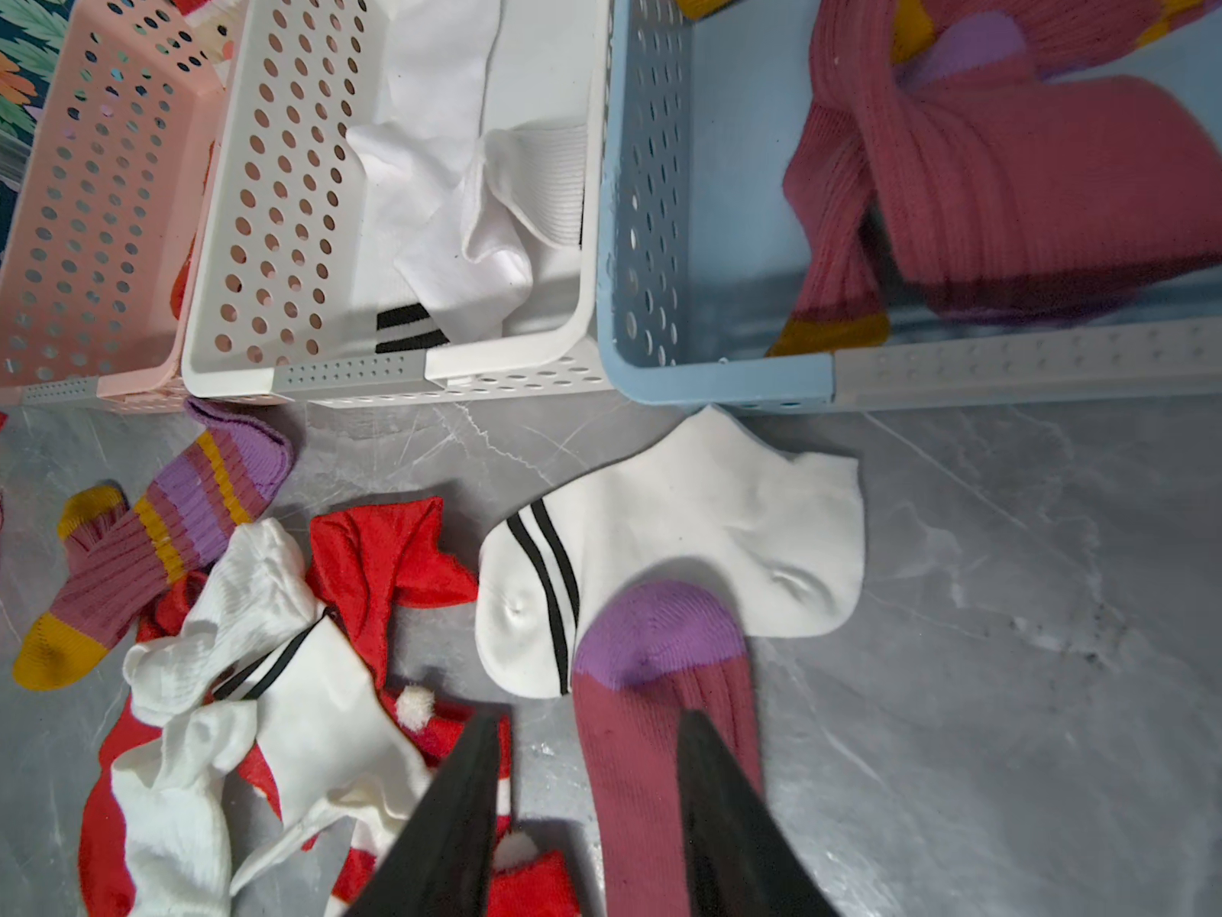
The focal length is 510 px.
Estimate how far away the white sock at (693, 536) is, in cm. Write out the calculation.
Physical span ≈ 16.7 cm
Edge pixels: (479, 587), (861, 498)
Span in the image = sqrt((861 - 479)^2 + (587 - 498)^2) = 392 px
Distance = focal length * physical span / span in the image = 510 * 16.7 / 392 = 21.7 cm
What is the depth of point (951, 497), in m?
0.188
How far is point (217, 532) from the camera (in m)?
0.330
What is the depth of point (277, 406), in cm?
34.0
